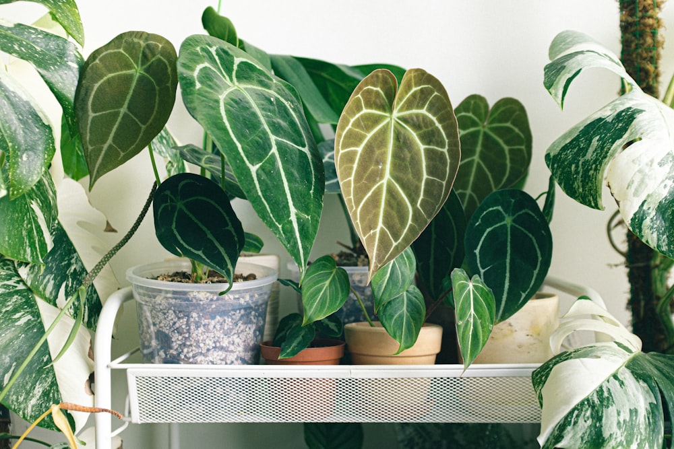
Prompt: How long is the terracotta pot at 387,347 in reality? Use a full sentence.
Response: The real-world length of the terracotta pot at 387,347 comes to approximately 10.6 cm.

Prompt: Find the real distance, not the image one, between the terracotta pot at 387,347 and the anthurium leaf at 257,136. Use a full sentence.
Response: As the crow flies, the terracotta pot at 387,347 to the anthurium leaf at 257,136 is 31.1 cm.

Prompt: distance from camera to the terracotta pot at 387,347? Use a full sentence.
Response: From the viewpoint of this photo, the terracotta pot at 387,347 is 84.6 cm away.

